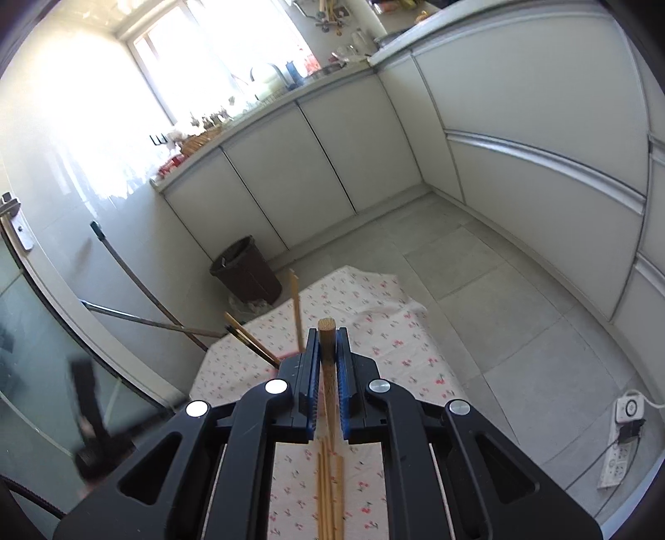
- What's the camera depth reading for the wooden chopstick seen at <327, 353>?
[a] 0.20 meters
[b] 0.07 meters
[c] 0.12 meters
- [c]
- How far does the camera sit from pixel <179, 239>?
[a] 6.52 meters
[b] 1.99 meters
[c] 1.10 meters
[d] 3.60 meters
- [c]
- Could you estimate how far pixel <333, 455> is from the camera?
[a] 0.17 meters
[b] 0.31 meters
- [b]
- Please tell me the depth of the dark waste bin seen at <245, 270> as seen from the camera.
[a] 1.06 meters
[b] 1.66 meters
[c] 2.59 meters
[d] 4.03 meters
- [a]
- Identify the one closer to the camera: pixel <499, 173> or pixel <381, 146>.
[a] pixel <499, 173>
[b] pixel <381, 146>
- [a]
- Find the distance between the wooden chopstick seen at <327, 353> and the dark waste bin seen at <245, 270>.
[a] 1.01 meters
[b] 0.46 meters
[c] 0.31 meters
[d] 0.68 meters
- [a]
